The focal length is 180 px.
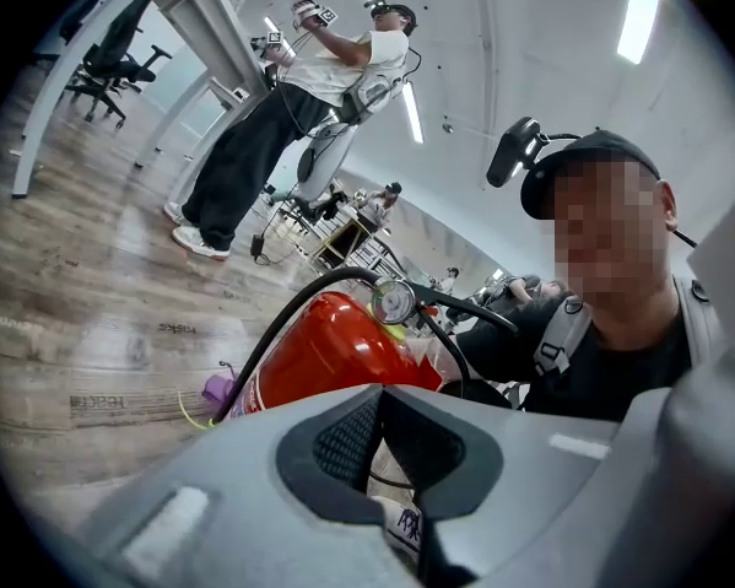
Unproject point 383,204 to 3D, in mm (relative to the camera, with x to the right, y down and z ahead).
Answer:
(199, -1167, 2275)

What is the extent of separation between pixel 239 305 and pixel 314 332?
0.655m

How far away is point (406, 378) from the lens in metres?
0.130

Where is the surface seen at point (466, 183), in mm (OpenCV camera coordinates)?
(2019, -2292, 3203)

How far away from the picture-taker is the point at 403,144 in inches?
138.30

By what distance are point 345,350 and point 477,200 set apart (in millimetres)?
4254

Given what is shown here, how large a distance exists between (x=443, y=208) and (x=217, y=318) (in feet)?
13.445

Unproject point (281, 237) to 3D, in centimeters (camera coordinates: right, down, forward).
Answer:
(-94.3, -61.7, 190.9)

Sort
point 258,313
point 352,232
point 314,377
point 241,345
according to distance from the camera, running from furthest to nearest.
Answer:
point 352,232, point 258,313, point 241,345, point 314,377

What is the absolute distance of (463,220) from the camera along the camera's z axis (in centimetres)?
329.5

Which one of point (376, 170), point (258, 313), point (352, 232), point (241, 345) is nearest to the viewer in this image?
point (241, 345)

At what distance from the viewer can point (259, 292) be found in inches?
30.94

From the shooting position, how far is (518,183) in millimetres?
2320

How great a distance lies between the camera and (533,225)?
8.635ft

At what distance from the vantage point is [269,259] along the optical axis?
117.9 centimetres

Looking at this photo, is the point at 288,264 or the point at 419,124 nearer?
the point at 288,264

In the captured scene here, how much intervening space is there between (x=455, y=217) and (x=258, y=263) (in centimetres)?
363.8

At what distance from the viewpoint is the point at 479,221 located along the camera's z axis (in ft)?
10.369

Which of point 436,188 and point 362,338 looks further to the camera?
point 436,188

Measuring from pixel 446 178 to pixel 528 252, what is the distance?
2.292 metres

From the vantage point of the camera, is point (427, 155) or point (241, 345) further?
point (427, 155)

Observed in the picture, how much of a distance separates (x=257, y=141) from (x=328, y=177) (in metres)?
0.295

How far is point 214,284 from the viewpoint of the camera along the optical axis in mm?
580
